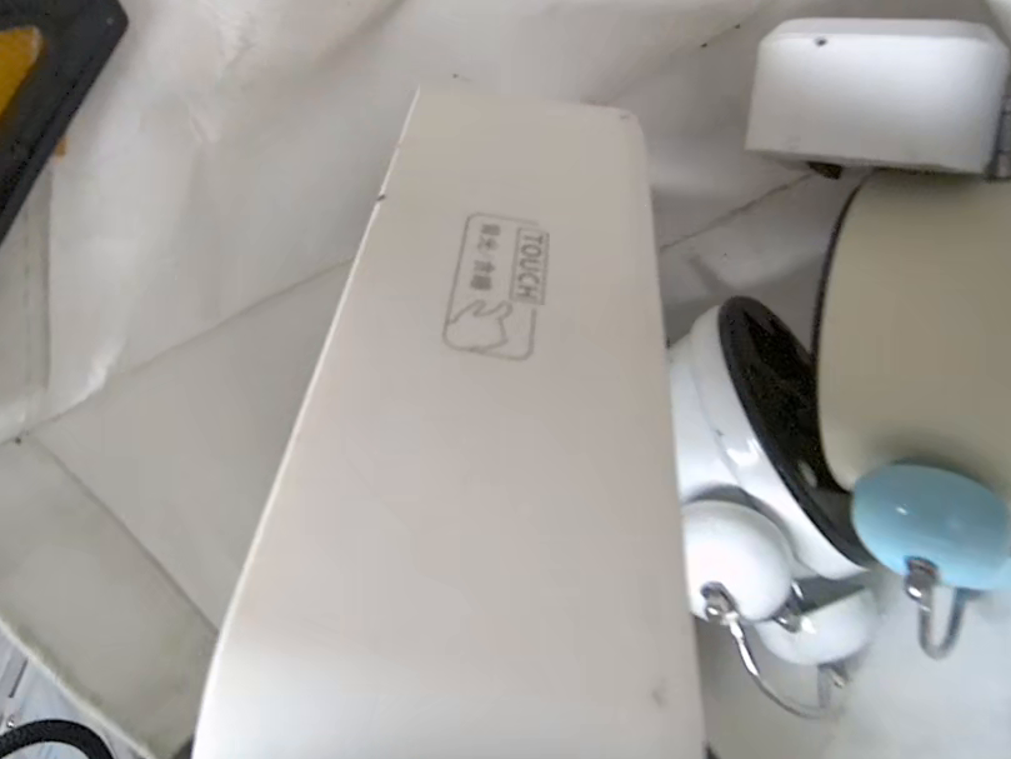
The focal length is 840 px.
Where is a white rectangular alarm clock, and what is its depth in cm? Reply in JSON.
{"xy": [468, 510], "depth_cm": 8.9}
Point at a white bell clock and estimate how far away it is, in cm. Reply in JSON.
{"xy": [739, 434], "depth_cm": 22.0}
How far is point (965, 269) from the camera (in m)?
0.192
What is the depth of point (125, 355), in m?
0.195
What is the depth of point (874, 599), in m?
0.242
